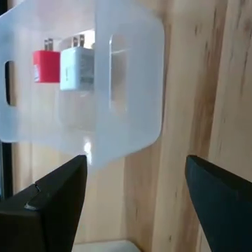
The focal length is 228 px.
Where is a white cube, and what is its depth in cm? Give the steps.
Position in the image: (76, 68)
Opposite edges: (77, 46), (77, 90)
Apparent span = 90 - 46 = 44 px
Real span ≈ 4.5 cm
Distance = focal length × real span / apparent span = 228 × 4.5 / 44 = 23.3 cm
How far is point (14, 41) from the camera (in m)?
0.27
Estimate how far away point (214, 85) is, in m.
0.17
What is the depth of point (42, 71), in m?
0.28
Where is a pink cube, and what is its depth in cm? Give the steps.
Position in the image: (45, 66)
Opposite edges: (46, 50), (46, 83)
Apparent span = 83 - 50 = 33 px
Real span ≈ 3.9 cm
Distance = focal length × real span / apparent span = 228 × 3.9 / 33 = 26.9 cm
